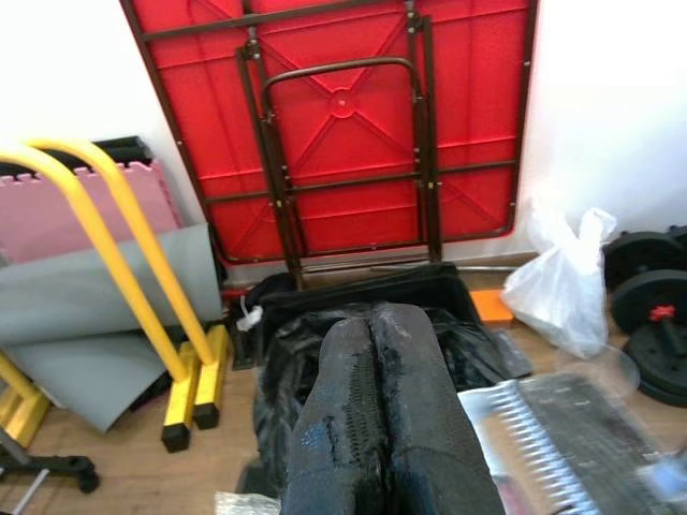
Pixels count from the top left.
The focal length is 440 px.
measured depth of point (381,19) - 37.3 inches
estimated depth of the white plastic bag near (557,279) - 45.1 inches
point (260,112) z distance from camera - 40.2 inches
